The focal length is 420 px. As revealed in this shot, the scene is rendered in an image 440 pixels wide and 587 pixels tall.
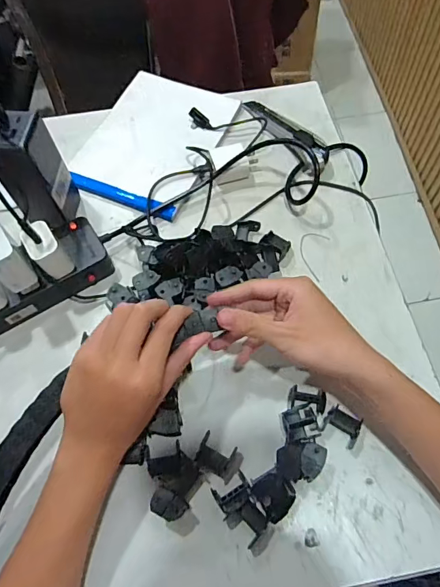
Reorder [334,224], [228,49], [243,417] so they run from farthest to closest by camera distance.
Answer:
[228,49] → [334,224] → [243,417]

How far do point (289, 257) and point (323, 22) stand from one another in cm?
194.0

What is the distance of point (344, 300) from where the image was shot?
1.532 ft

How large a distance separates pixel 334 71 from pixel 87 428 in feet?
6.809

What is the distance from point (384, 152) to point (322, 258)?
138.4 centimetres

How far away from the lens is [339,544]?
365 mm

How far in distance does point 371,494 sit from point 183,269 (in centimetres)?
27.9

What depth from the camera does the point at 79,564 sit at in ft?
1.097

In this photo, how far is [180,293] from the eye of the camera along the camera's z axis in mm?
443

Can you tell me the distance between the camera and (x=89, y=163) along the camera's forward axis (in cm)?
55.4

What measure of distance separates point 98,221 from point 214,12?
432 mm

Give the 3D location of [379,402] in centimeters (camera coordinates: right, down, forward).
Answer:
(13.0, 8.8, 34.3)

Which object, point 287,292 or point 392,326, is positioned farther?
point 392,326

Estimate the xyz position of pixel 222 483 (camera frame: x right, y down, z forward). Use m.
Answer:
(0.003, 0.172, 0.387)

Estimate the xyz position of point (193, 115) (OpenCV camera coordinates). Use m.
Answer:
(-0.036, -0.246, 0.580)

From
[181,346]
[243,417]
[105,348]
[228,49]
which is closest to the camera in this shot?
[105,348]

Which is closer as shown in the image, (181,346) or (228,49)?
(181,346)

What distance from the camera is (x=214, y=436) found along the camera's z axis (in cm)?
40.4

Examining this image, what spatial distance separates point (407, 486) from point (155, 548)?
0.230 metres

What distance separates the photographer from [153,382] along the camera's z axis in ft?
1.014

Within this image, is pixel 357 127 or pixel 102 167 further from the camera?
pixel 357 127

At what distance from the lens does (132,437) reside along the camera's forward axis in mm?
334

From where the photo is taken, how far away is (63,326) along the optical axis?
46.7cm
